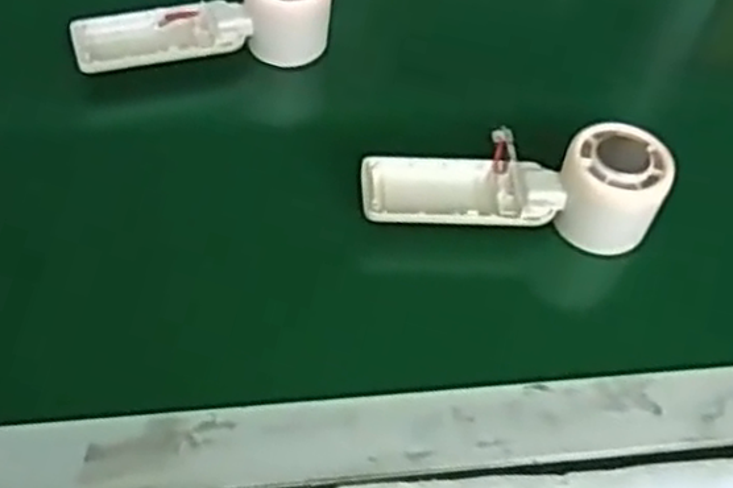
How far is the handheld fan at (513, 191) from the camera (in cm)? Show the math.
Endpoints: (359, 187), (672, 187)
Real size ≈ 17.8 cm
Size in pixels = 672 − 359 = 313 px
Focal length ≈ 910 px
Distance from the camera = focal length × real size / size in pixels = 910 × 17.8 / 313 = 51.8 cm
